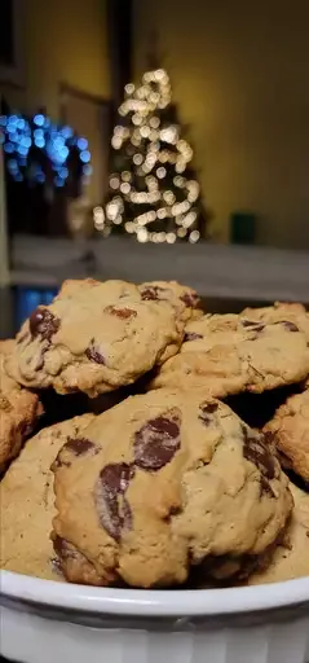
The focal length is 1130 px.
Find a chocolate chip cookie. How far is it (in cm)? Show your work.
Position in the image: (166, 494)
Edge pixels: (54, 519), (279, 468)
Size in the image = √((279 − 54)² + (519 − 468)²) = 231 px
Real size ≈ 7.2 cm
Distance from the camera = focal length × real size / size in the image = 1130 × 7.2 / 231 = 35.2 cm
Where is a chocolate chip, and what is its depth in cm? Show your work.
Position in the image: (114, 499)
Edge pixels: (114, 464), (115, 540)
Size in the image = √((115 − 114)² + (540 − 464)²) = 76 px
Real size ≈ 2.4 cm
Distance from the camera = focal length × real size / size in the image = 1130 × 2.4 / 76 = 35.7 cm
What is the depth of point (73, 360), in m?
0.409
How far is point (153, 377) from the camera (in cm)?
40.9
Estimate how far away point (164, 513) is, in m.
0.343
